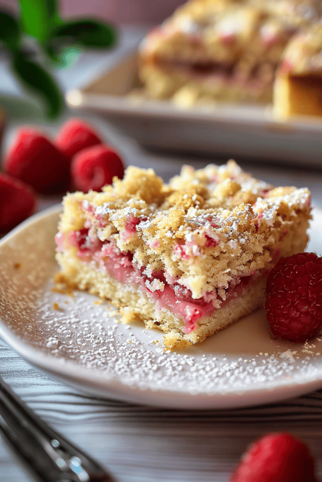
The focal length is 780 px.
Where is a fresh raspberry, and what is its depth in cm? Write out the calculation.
Location: (37, 162)
Edges: (13, 141), (66, 188)
Size in the image = sqrt((66 - 13)^2 + (188 - 141)^2) = 71 px
True size ≈ 2.8 cm
Depth = focal length * true size / size in the image = 780 * 2.8 / 71 = 30.8 cm
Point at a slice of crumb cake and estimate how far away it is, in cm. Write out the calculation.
Location: (181, 245)
Edges: (58, 257), (307, 236)
Size in the image = sqrt((307 - 58)^2 + (257 - 236)^2) = 250 px
True size ≈ 7.4 cm
Depth = focal length * true size / size in the image = 780 * 7.4 / 250 = 23.1 cm
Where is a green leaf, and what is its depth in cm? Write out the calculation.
Location: (39, 83)
Edges: (15, 53), (61, 109)
Size in the image = sqrt((61 - 15)^2 + (109 - 53)^2) = 72 px
True size ≈ 3.4 cm
Depth = focal length * true size / size in the image = 780 * 3.4 / 72 = 36.8 cm
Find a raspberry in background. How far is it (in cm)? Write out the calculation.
Location: (95, 168)
Edges: (72, 178), (119, 157)
Size in the image = sqrt((119 - 72)^2 + (178 - 157)^2) = 51 px
True size ≈ 2.0 cm
Depth = focal length * true size / size in the image = 780 * 2.0 / 51 = 30.6 cm
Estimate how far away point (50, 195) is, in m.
0.31
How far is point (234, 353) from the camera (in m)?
0.21
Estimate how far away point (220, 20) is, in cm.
36.6
